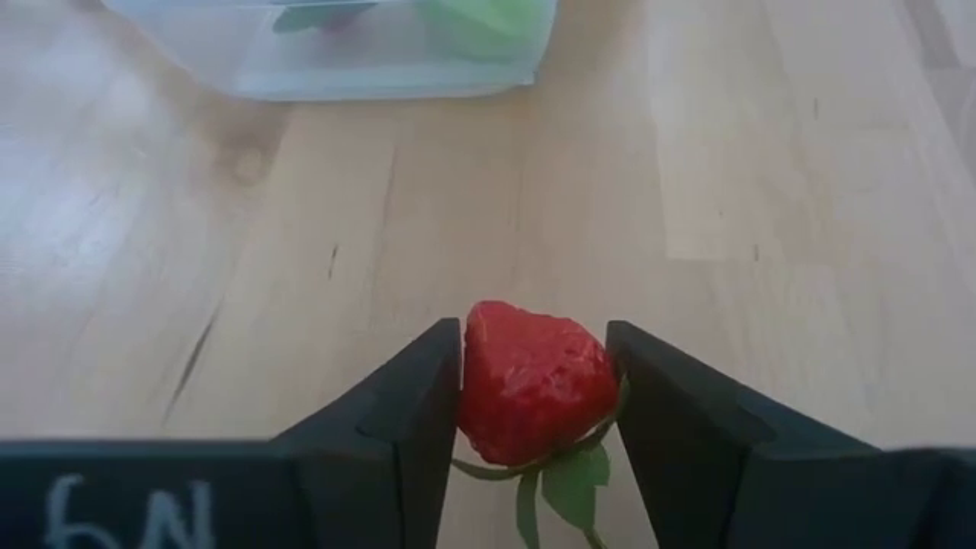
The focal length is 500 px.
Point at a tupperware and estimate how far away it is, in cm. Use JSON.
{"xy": [231, 63], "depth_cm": 18.8}
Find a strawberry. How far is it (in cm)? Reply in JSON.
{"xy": [529, 383], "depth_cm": 9.3}
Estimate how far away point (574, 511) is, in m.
0.124
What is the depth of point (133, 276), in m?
0.177
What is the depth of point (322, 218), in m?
0.181
